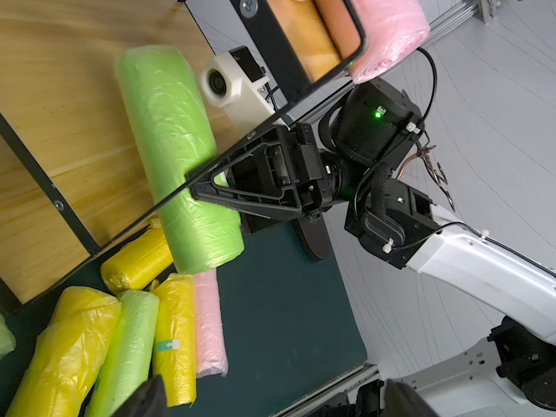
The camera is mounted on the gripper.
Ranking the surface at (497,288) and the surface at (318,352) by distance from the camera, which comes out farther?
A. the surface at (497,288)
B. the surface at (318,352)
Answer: B
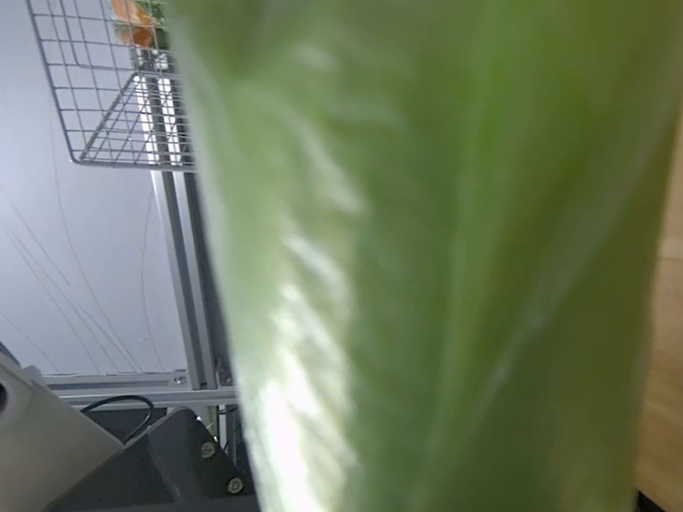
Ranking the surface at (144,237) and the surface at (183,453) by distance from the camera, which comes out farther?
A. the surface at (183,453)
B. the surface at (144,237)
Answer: B
